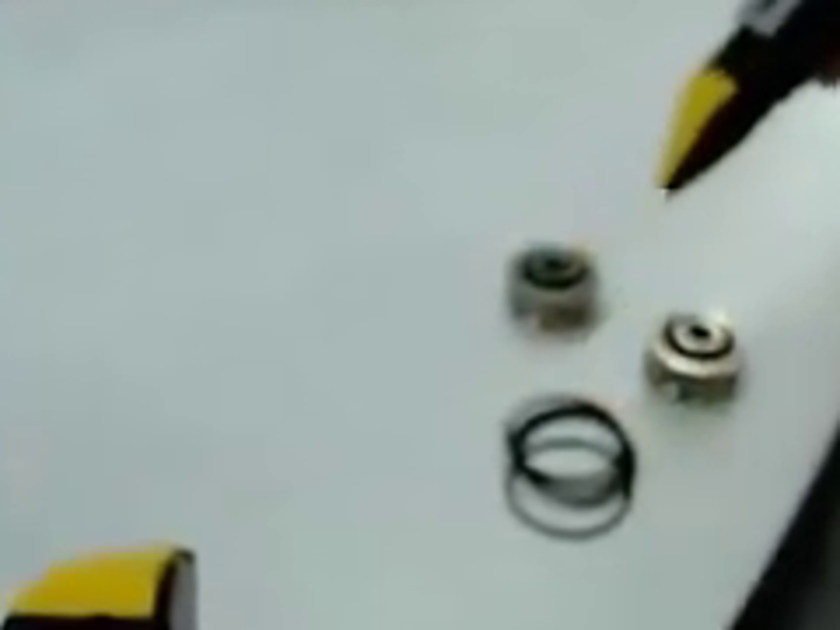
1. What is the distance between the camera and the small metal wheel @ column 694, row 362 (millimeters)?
The camera is 279 millimeters from the small metal wheel @ column 694, row 362.
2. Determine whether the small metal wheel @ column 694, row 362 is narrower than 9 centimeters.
yes
